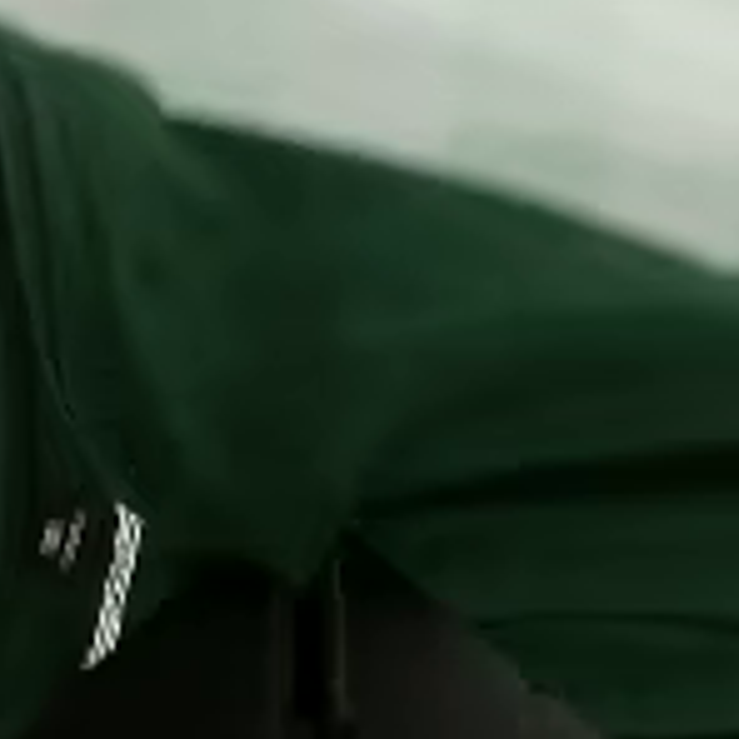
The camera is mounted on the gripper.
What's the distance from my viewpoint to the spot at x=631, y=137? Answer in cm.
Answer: It's roughly 26 centimetres from the lens.
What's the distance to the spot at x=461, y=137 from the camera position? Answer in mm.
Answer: Looks like 252 millimetres.
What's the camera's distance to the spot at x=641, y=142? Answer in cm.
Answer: It's roughly 26 centimetres from the lens.
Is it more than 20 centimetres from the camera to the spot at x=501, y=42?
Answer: yes
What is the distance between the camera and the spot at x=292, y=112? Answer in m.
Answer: Depth: 0.24 metres.
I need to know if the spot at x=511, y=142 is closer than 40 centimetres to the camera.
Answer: yes
